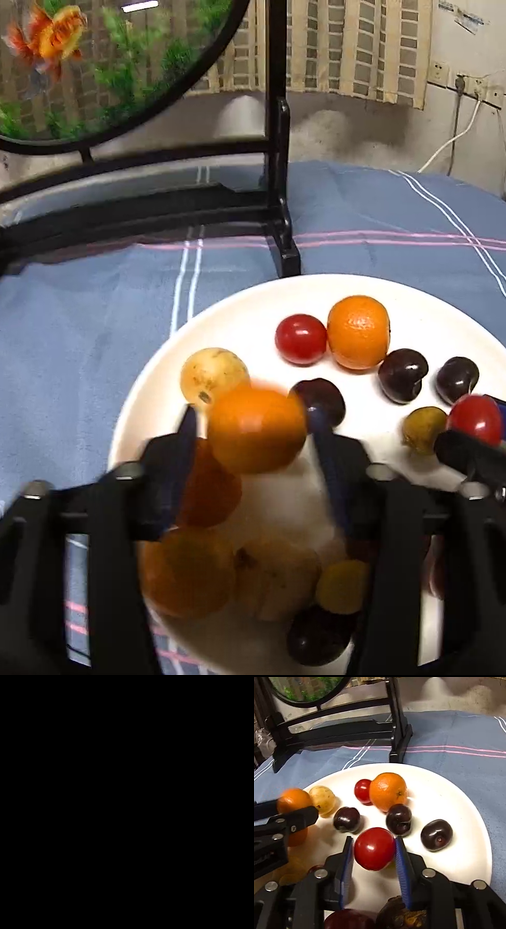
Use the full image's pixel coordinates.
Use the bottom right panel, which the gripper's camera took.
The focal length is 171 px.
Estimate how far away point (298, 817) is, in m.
0.135
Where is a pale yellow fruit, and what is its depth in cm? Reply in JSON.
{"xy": [322, 800], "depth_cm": 21.0}
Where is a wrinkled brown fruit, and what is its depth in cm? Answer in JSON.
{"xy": [401, 923], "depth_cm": 9.1}
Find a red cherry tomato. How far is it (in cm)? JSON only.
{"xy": [374, 849], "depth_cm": 10.9}
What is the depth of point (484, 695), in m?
0.618
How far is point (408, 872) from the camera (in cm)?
8.1
